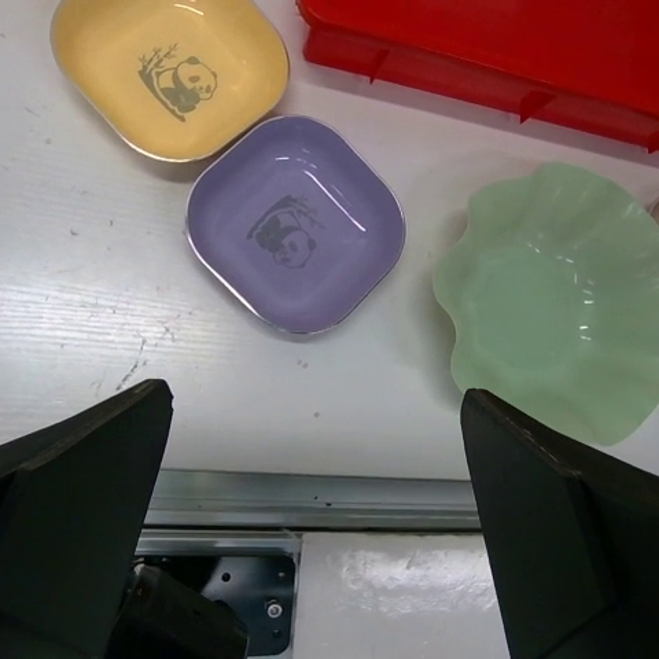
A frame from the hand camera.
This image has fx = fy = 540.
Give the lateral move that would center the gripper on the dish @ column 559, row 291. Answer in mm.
Right 206 millimeters.
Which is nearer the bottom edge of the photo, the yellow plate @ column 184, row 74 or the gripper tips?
The gripper tips.
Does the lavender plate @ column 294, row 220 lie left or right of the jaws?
Left.
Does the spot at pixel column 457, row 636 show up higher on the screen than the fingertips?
No.
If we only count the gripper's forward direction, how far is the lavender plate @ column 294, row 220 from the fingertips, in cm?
25.5 centimeters.
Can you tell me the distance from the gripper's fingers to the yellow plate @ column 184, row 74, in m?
0.354 meters.
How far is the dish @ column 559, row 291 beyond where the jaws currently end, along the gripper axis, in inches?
10.1 inches.
